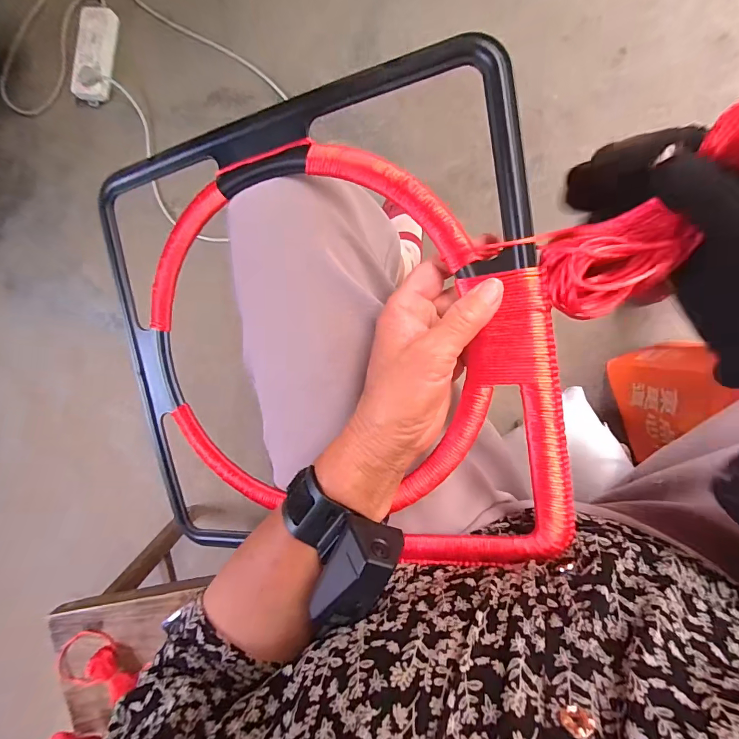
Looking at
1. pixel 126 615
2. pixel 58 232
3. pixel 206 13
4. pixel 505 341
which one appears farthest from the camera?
pixel 58 232

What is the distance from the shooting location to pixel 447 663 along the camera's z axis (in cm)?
18.6

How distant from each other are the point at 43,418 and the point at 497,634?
1.343m

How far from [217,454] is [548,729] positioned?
0.275m

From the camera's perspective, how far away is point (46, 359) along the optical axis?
993 mm

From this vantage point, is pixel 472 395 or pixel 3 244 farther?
pixel 3 244

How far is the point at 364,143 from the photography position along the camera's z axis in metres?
0.793

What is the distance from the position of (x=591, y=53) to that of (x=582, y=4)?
0.089 meters

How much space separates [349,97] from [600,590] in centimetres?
32.5

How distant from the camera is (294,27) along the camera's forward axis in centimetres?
76.2

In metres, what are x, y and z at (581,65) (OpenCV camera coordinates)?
(0.390, -0.561, 0.707)

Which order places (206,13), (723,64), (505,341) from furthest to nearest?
1. (206,13)
2. (723,64)
3. (505,341)

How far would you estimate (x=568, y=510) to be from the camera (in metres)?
0.245

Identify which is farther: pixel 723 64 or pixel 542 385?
pixel 723 64

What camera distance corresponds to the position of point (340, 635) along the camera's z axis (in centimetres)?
20.9

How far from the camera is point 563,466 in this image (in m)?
0.241

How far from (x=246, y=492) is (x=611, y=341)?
0.668 meters

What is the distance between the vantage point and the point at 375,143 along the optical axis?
78.6 centimetres

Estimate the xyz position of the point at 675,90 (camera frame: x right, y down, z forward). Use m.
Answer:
(0.542, -0.495, 0.679)

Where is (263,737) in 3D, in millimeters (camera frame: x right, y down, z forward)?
(-49, 171, 178)

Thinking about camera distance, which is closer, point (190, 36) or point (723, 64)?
point (723, 64)

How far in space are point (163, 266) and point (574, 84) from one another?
803mm

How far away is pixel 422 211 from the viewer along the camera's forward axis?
9.38 inches
